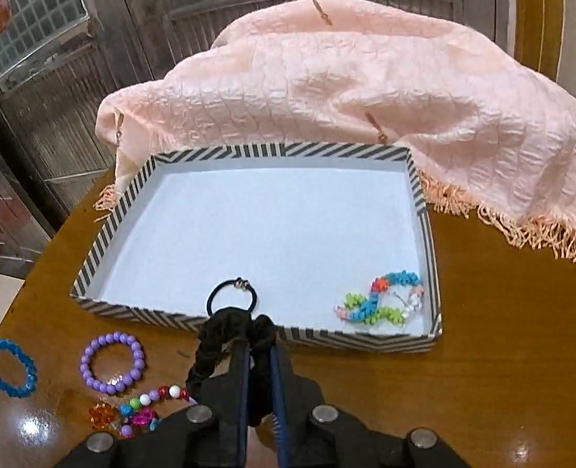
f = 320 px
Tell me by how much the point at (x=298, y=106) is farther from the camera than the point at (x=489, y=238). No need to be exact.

7 cm.

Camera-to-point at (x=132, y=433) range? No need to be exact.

18 cm.

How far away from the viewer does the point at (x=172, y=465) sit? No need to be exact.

5 cm.

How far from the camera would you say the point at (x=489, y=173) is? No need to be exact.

31 cm.

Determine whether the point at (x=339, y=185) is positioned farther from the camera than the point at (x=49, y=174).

No.

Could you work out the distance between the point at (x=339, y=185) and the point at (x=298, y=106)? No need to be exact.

11 cm.

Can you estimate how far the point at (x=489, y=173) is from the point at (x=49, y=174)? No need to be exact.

142 cm.

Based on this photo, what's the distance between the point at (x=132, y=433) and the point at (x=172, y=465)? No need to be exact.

19 cm.

